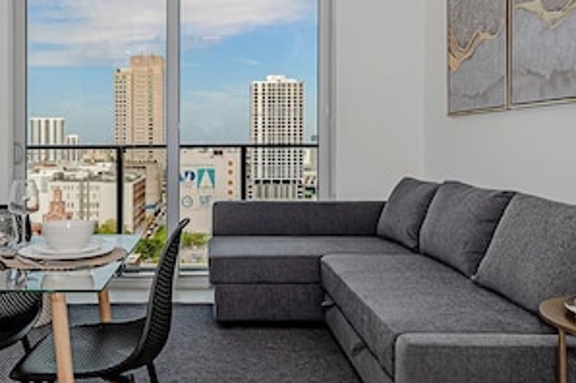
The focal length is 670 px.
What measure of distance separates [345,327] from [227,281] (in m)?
0.98

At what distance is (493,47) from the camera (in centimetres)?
393

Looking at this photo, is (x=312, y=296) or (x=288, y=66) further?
(x=288, y=66)

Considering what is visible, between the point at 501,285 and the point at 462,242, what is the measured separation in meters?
0.59

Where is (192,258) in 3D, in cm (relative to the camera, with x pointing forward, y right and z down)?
(554, -81, 55)

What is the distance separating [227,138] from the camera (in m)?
5.39

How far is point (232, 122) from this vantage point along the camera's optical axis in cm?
540

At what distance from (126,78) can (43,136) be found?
809 millimetres

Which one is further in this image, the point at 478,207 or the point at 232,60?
the point at 232,60

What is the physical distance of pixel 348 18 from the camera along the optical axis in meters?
5.23

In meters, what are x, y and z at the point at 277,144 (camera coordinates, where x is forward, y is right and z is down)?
(5.44, -0.10, -0.39)

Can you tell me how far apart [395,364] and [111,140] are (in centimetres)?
357

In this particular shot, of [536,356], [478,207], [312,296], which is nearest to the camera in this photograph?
[536,356]

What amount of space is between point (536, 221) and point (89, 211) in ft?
12.0

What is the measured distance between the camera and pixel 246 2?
531 cm

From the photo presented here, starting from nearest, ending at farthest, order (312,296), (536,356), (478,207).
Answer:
(536,356) < (478,207) < (312,296)

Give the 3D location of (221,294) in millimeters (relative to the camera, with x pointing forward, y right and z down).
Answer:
(4141, -420, 640)

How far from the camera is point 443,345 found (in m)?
2.27

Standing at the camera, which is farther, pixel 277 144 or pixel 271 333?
pixel 277 144

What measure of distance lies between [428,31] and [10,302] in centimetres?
380

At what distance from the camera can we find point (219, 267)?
414 cm

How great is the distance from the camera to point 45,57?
5165 millimetres

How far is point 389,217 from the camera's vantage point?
4.72 meters
